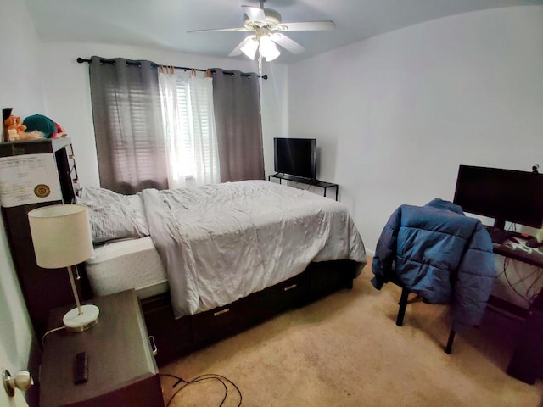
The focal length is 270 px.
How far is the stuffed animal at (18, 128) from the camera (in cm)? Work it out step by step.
Endpoints: (2, 134), (43, 135)
True size ~ 20.2 cm
Size in pixels = sqrt((43 - 2)**2 + (135 - 134)**2) = 41 px
Distance from the camera = focal length * true size / size in pixels = 270 * 20.2 / 41 = 133.0 cm
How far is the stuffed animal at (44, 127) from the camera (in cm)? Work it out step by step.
Endpoints: (22, 120), (65, 134)
True size ~ 28.0 cm
Size in pixels = sqrt((65 - 22)**2 + (134 - 120)**2) = 45 px
Distance from the camera = focal length * true size / size in pixels = 270 * 28.0 / 45 = 168.0 cm
